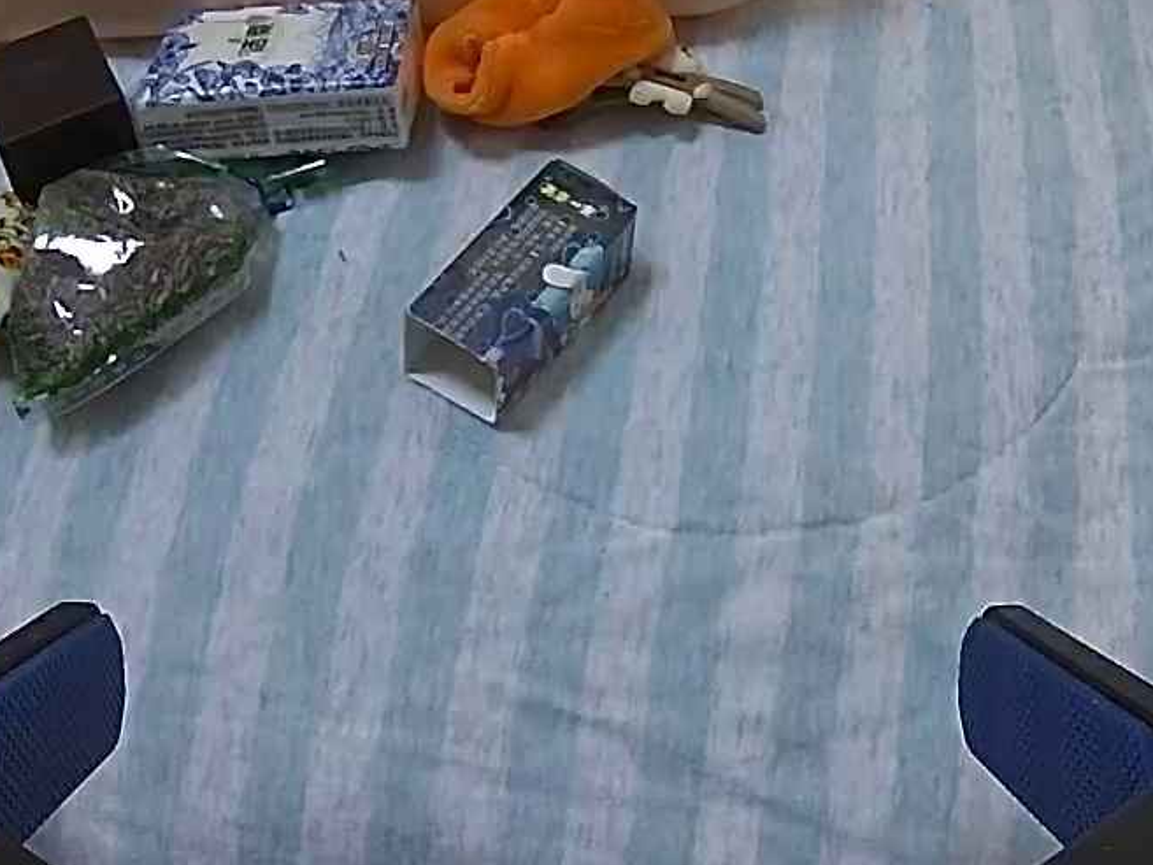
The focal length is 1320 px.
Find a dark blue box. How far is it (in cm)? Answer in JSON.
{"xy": [523, 292], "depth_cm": 25.5}
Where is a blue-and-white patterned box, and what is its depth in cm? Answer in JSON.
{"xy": [286, 72], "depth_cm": 28.7}
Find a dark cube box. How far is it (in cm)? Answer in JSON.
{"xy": [58, 106], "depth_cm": 28.1}
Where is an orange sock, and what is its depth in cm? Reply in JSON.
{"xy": [548, 39], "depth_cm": 29.8}
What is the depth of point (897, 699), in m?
0.233
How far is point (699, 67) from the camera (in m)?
0.317
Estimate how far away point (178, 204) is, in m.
0.274
